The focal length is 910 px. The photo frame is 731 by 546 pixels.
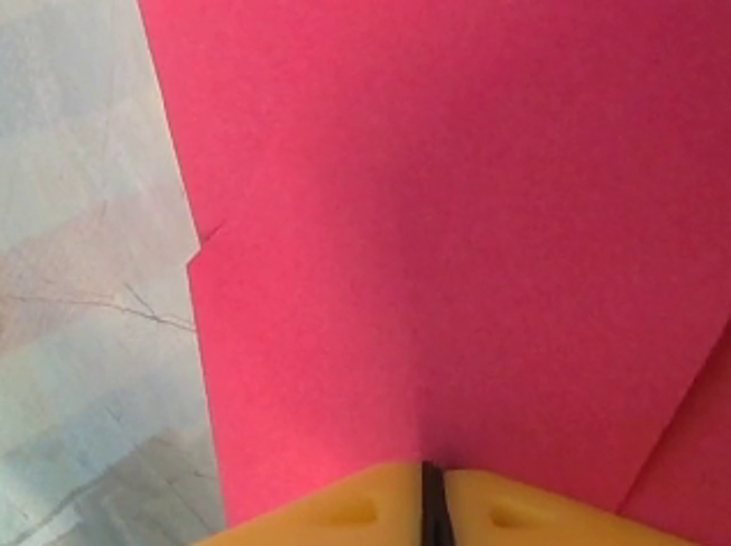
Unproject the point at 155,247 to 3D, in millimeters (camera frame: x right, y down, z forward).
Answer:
(-27, -4, 121)

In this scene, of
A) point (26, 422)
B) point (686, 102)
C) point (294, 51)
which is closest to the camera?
point (686, 102)

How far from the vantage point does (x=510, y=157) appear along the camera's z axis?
68 millimetres

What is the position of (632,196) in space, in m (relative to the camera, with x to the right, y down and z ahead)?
(0.019, -0.005, 0.062)

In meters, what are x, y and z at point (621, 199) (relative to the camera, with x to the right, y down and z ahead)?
(0.018, -0.005, 0.063)

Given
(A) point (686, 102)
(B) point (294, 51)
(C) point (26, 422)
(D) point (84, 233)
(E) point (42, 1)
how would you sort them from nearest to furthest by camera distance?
(A) point (686, 102)
(B) point (294, 51)
(E) point (42, 1)
(D) point (84, 233)
(C) point (26, 422)

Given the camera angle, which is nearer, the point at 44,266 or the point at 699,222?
the point at 699,222

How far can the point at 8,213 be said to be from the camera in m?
0.158

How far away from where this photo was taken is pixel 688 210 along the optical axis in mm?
59

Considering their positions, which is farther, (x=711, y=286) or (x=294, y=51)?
(x=294, y=51)

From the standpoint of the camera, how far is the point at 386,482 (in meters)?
0.086

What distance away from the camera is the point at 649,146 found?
59 millimetres

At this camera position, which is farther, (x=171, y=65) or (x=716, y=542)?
(x=171, y=65)

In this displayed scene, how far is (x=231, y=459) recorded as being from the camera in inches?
5.10

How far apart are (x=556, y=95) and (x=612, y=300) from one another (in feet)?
0.053

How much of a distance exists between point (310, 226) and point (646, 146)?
0.041m

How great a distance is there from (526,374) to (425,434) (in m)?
0.019

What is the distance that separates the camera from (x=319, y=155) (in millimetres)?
85

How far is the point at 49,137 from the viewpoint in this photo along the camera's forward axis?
0.131 meters

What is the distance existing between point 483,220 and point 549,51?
0.017 meters

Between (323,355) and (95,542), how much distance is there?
0.134 meters

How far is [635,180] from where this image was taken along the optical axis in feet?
0.201
